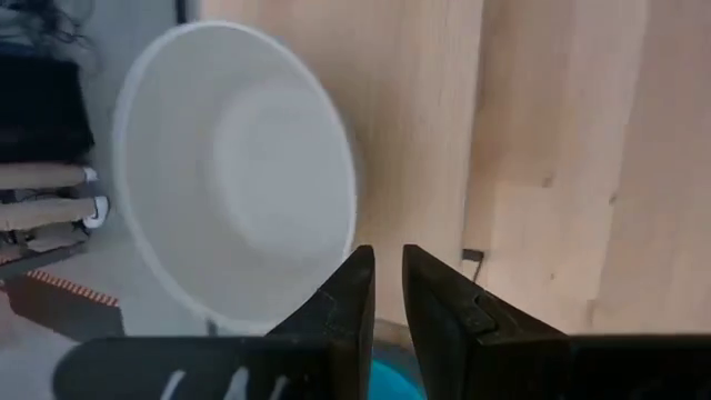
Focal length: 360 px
**In this picture, how far from the camera is the spot at (382, 120)?**
212 mm.

**In this picture, how far from the camera is the spot at (24, 331)?**
2833 mm.

**In this picture, how far from the camera is the spot at (479, 122)?**
327 mm.

**In this picture, how far from the camera is the spot at (603, 229)?**
305 mm.

